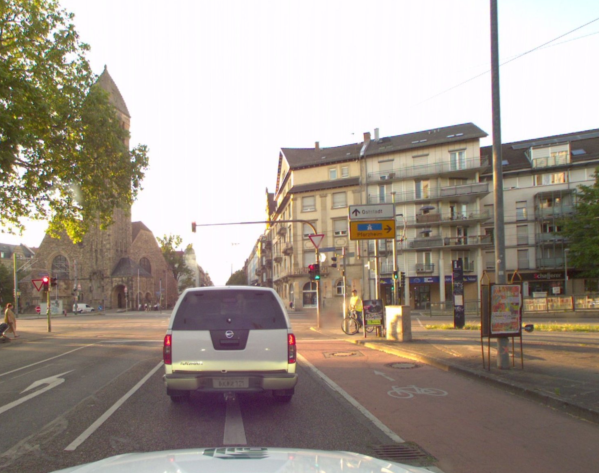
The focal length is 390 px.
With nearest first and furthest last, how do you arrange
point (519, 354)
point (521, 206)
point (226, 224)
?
1. point (519, 354)
2. point (226, 224)
3. point (521, 206)

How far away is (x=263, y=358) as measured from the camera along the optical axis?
4976 millimetres

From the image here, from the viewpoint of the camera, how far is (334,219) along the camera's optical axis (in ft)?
170

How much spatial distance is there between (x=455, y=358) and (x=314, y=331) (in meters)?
9.55

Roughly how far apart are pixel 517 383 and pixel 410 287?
47500 mm

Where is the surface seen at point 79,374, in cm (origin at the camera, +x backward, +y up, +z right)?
(-740, -285, -469)

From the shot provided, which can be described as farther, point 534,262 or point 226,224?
point 534,262

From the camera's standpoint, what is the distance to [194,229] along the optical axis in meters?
21.6

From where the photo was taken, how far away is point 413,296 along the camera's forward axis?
52178 millimetres

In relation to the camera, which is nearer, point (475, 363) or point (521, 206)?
point (475, 363)

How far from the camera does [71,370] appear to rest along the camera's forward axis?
7780 mm

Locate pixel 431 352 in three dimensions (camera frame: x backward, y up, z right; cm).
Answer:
(-932, -263, 291)

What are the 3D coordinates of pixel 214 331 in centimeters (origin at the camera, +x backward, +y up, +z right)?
(-491, -122, -112)

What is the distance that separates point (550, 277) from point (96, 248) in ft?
237

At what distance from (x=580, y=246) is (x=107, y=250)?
70.4 metres

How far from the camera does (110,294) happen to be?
71124 millimetres

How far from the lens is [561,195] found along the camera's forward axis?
5056 cm

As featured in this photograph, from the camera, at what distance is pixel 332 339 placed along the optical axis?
13830 millimetres

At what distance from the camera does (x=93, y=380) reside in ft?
22.1

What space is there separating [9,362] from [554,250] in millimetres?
54124

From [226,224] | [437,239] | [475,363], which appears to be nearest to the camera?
[475,363]

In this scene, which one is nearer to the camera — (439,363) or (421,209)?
(439,363)

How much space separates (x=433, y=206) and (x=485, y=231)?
8.18 metres
